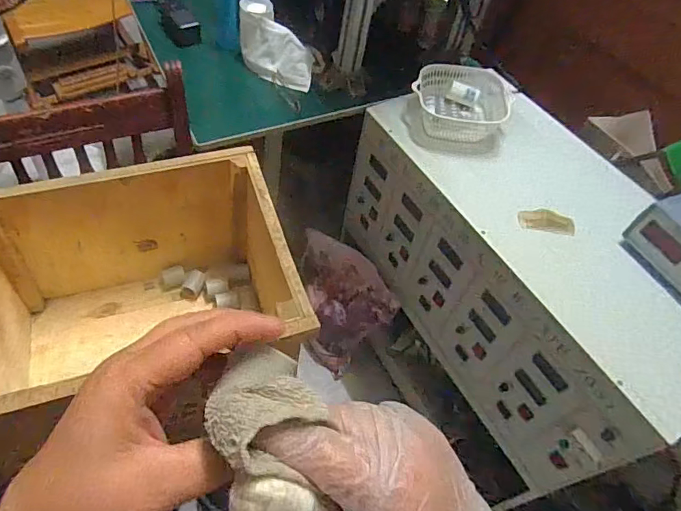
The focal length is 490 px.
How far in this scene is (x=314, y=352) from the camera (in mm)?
1452

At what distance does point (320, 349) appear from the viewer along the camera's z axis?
4.743 ft

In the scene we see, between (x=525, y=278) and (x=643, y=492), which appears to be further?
(x=643, y=492)

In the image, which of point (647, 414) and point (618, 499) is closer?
point (647, 414)

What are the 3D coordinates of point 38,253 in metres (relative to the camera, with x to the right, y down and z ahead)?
(-0.461, -0.003, 0.689)

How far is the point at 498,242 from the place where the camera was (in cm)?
85.9

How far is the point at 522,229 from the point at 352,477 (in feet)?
2.45

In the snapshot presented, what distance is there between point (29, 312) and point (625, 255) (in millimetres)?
963

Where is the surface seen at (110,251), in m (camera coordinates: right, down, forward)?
(-0.376, -0.007, 0.753)

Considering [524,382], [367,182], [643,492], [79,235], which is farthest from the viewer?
[643,492]

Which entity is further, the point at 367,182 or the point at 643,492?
the point at 643,492

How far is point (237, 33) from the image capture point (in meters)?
1.07

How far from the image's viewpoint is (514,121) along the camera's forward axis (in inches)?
40.42

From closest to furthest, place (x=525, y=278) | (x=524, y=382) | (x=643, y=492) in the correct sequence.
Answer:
(x=525, y=278), (x=524, y=382), (x=643, y=492)

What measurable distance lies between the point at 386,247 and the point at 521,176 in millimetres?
338

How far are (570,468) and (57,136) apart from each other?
100.7cm

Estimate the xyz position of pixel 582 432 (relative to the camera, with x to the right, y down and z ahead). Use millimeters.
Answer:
(355, 259, 837)

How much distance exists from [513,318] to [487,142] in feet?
1.15

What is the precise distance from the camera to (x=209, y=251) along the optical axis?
2.698 ft

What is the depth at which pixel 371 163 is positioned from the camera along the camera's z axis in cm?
108.5

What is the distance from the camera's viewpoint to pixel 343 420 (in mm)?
236

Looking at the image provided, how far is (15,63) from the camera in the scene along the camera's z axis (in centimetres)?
127.5

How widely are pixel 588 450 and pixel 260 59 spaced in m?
0.92
